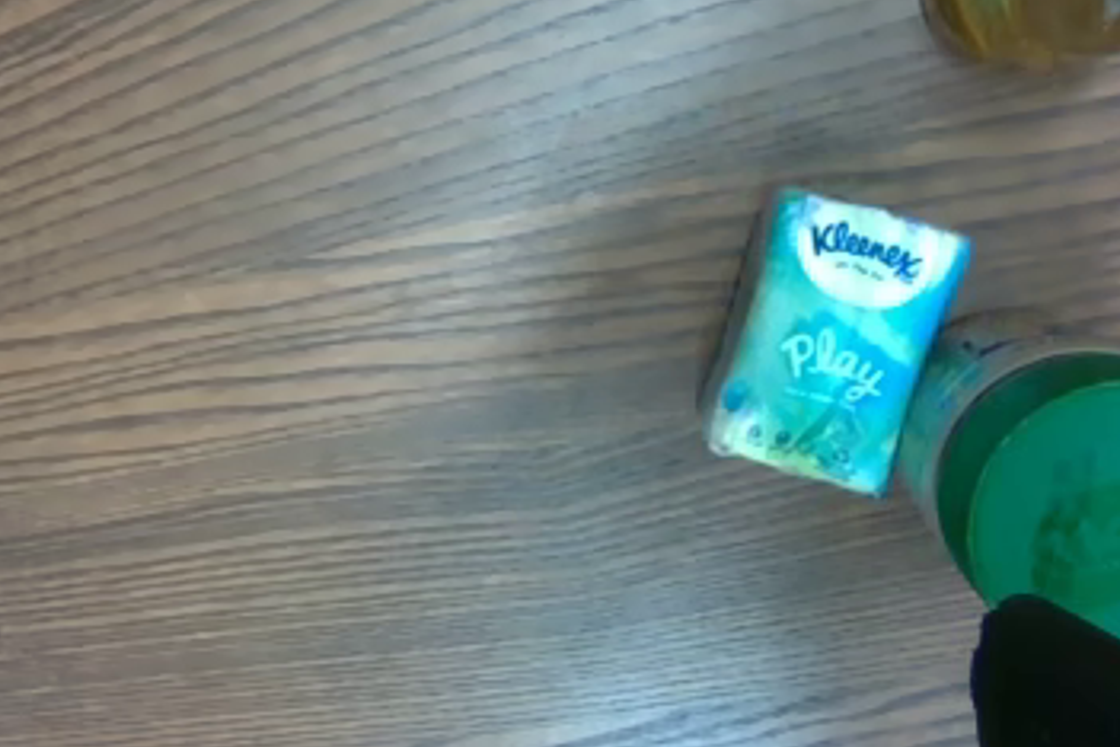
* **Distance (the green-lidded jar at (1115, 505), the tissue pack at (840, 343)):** 7.3 cm.
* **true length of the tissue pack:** 7.5 cm.
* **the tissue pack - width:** 5.0 cm.
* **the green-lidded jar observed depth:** 21.4 cm.
